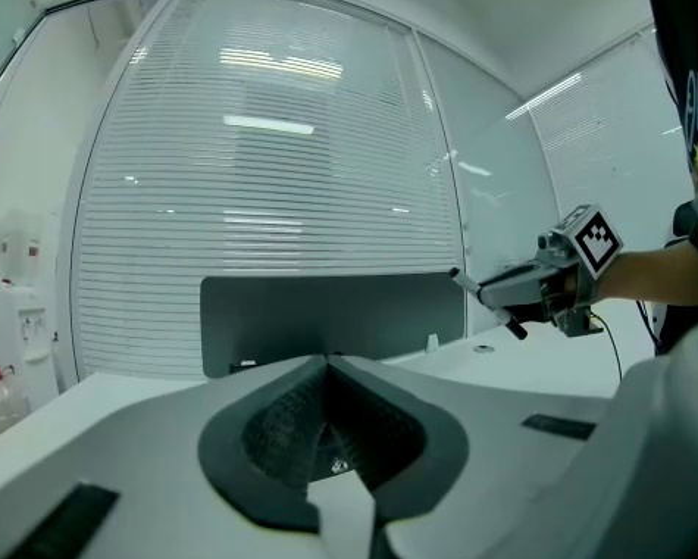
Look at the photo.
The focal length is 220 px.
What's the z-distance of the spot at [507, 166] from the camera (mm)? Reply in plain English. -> The estimated depth of the spot at [507, 166] from the camera is 987 mm.
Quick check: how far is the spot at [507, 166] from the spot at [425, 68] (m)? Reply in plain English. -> From the spot at [507, 166] to the spot at [425, 68] it is 0.677 m.
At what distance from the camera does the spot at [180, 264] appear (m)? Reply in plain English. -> Relative to the camera, the spot at [180, 264] sits at a depth of 0.437 m.
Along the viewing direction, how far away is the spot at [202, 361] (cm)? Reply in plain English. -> In this image, the depth of the spot at [202, 361] is roughly 43.3 cm.
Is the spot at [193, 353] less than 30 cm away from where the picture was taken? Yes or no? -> no
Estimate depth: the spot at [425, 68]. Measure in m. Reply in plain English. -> Along the camera's viewing axis, the spot at [425, 68] is 0.775 m out.
